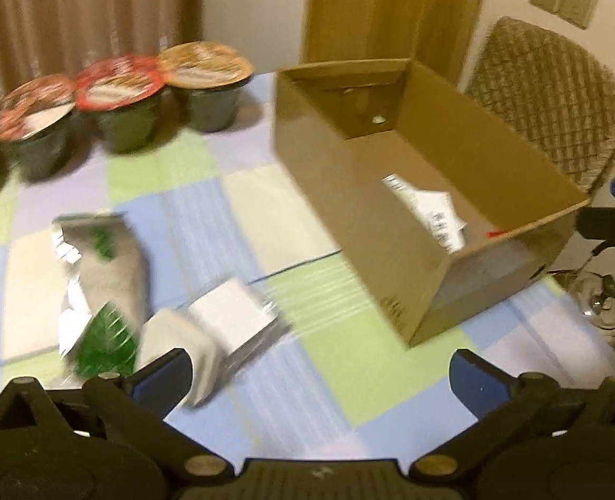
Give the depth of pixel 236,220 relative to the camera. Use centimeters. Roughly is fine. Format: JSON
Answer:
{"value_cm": 40}
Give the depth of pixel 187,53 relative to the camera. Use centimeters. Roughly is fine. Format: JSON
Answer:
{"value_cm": 50}
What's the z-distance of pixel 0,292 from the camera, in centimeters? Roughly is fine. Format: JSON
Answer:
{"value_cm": 30}
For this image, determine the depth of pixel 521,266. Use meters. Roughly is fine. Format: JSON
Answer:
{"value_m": 0.30}
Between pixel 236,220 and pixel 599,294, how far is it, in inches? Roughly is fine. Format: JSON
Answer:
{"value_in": 23}
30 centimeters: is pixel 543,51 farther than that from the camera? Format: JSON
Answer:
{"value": true}
